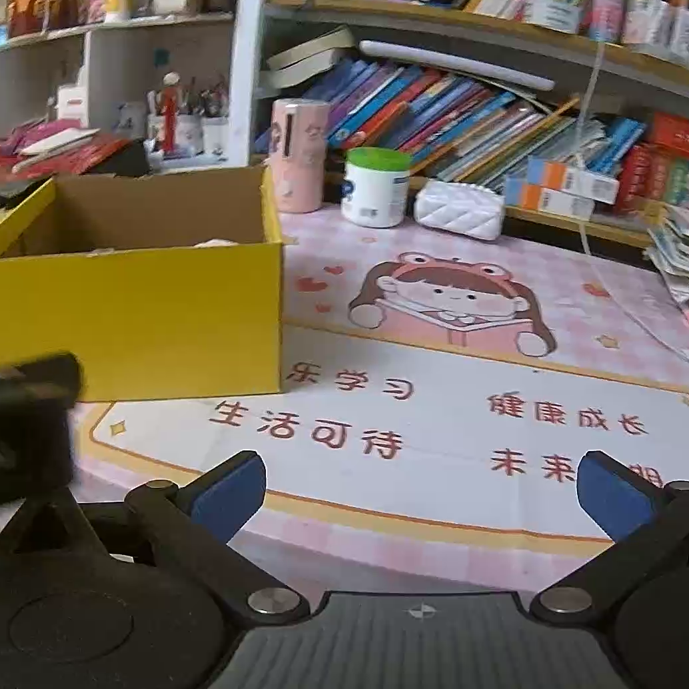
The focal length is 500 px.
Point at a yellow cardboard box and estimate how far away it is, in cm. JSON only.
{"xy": [130, 328], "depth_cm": 29.2}
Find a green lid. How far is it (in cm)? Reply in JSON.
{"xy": [379, 159], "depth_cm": 64.7}
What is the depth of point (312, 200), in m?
0.709
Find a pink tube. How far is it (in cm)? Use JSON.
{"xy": [300, 155], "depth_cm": 66.2}
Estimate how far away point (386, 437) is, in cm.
34.3
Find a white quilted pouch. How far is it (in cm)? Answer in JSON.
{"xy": [460, 208], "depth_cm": 68.5}
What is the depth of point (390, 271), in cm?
57.8
